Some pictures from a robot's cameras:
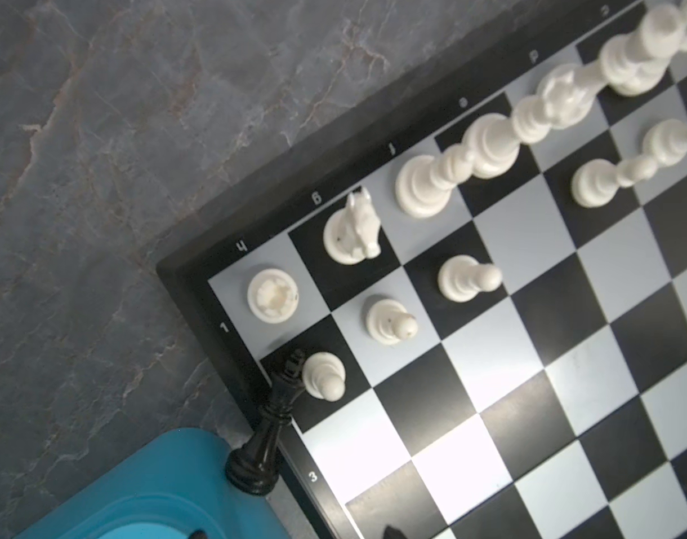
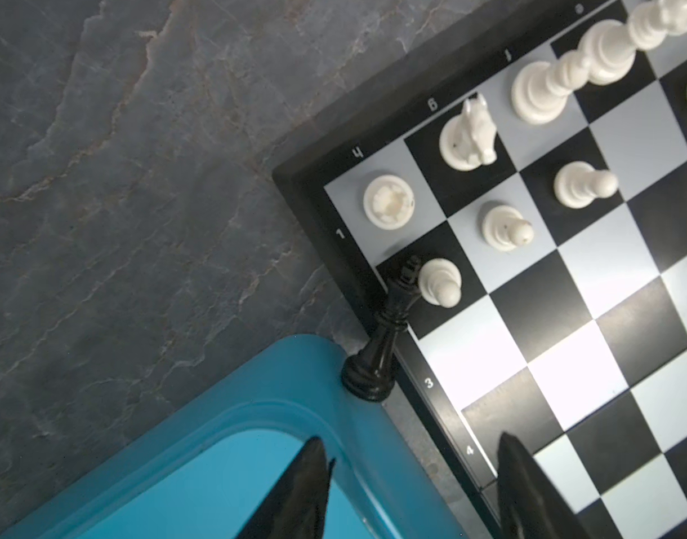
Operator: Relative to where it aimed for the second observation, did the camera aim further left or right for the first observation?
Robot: right
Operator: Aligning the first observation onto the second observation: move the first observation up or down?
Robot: up
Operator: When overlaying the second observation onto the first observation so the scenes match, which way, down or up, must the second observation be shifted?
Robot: down
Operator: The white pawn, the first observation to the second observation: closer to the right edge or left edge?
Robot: right edge
